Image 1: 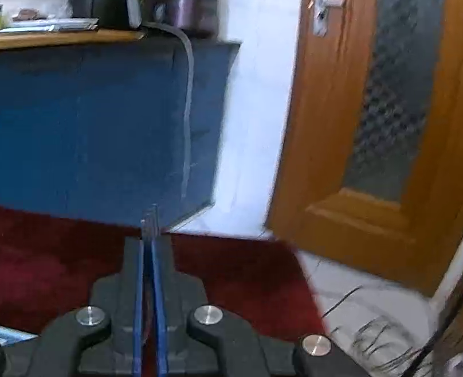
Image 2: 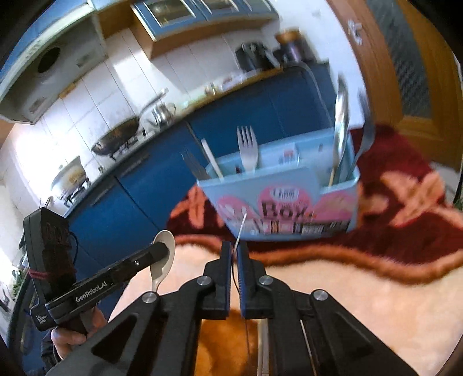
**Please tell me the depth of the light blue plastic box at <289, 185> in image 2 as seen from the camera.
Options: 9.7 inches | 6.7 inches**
6.7 inches

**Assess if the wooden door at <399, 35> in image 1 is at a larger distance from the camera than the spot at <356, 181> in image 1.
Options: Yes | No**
No

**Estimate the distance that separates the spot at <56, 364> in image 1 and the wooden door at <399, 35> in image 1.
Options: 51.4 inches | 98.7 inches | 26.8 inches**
51.4 inches

